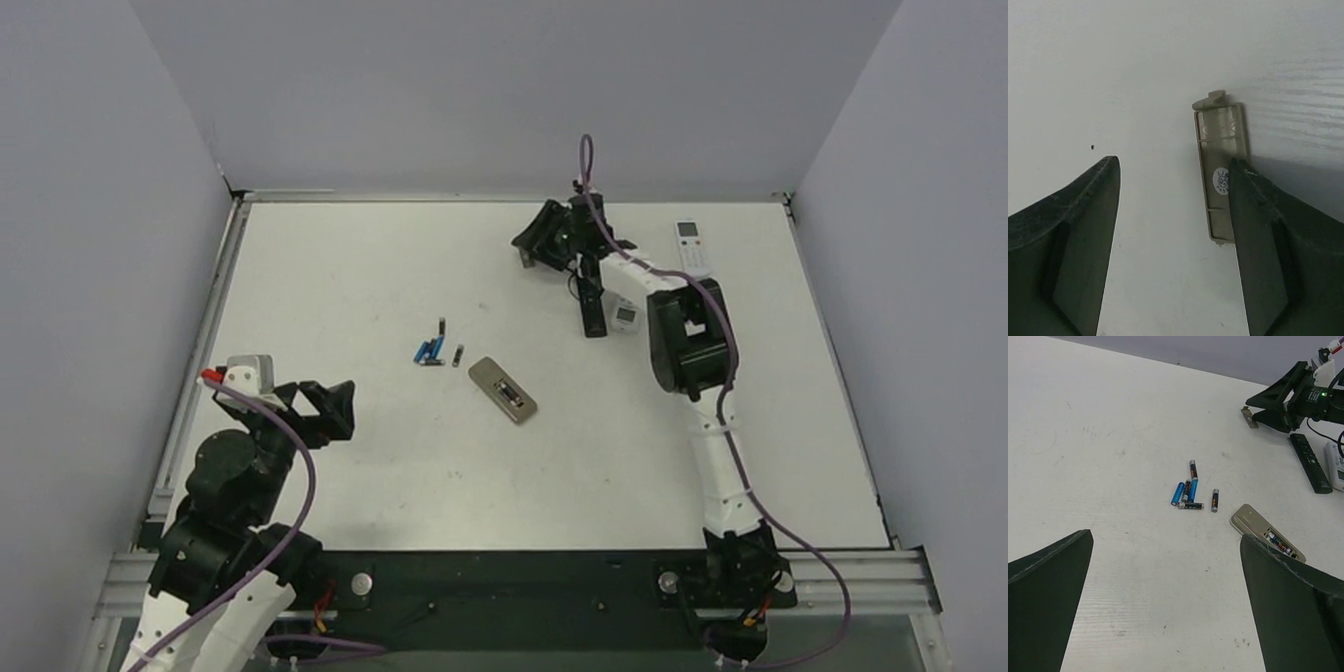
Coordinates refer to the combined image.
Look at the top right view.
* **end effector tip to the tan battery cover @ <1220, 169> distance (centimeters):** 1.9
